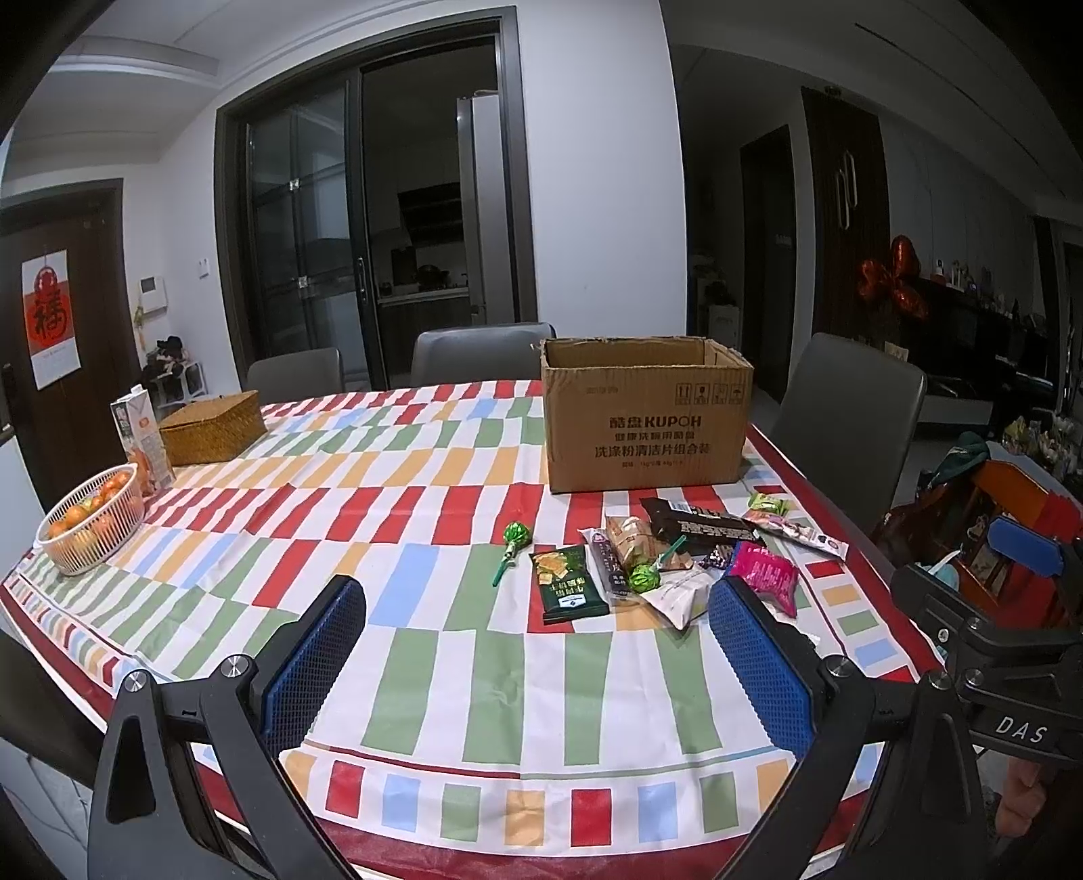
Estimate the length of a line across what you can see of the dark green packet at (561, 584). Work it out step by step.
Real span ≈ 4.5 cm
Edges: (539, 589), (591, 579)
Apparent span = √((591 − 539)² + (589 − 579)²) = 53 px
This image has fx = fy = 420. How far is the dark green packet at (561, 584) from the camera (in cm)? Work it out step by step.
Depth = focal length × real span / apparent span = 420 × 4.5 / 53 = 35.7 cm
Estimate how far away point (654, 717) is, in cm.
22.6
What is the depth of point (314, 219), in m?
1.49
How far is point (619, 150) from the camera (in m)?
1.22
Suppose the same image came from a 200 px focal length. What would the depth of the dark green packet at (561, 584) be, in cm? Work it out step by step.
Depth = focal length × real span / apparent span = 200 × 4.5 / 53 = 17.0 cm
